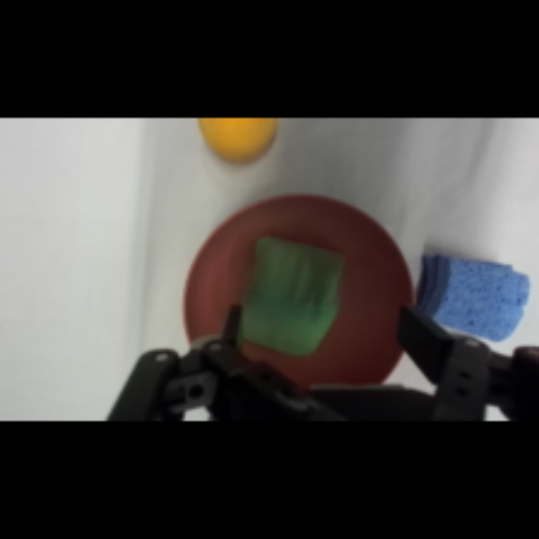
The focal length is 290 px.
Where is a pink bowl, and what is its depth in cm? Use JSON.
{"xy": [366, 246], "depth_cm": 23.5}
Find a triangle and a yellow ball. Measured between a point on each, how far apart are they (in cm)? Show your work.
Triangle: at (292, 294), depth: about 24.8 cm
Yellow ball: at (237, 133), depth: about 21.3 cm
Difference across the image: about 12.9 cm
Depth difference = 24.8 - 21.3 = 3.5 cm
Distance = sqrt(difference across the image^2 + depth difference^2) = sqrt(12.9^2 + 3.5^2) = 13.4 cm
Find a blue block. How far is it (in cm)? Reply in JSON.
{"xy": [472, 292], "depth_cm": 23.7}
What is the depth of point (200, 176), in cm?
27.0
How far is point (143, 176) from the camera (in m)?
0.270
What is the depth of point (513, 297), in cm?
23.8
